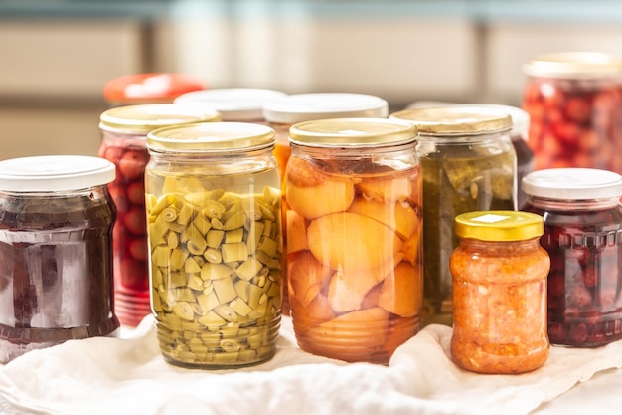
the preserved vegetable near (215,244) depth estimate (cm) = 100.8
measured depth of the gold metal lid near (353,132) (cm) = 100.9
depth of the jar of peach half near (354,236) (cm) = 101.3
straight-line distance the jar of peach half near (354,236) to the gold metal lid near (353,132) (cm) = 6.8
the spot at pixel (613,70) vs the jar of orange spread near (499,293) farther = spot at pixel (613,70)
